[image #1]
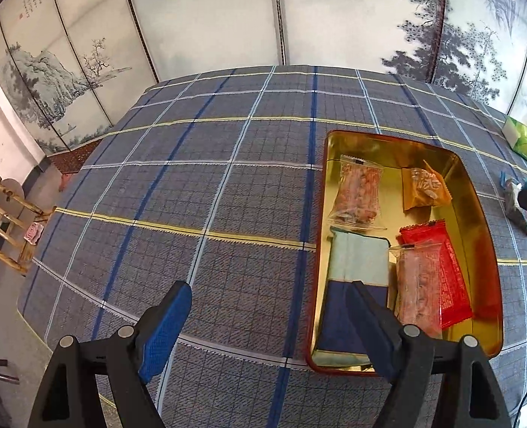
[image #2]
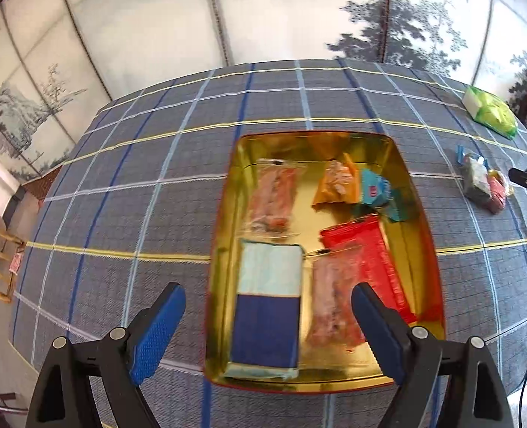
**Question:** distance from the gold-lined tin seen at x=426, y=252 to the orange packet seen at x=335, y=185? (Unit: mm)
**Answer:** about 108 millimetres

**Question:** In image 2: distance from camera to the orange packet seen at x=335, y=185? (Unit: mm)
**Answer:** about 218 millimetres

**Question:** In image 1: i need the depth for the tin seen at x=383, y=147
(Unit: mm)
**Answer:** about 241 millimetres

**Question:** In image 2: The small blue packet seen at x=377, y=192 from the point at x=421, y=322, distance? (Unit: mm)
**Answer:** about 128 millimetres

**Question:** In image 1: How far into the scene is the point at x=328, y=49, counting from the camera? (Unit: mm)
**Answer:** about 570 millimetres

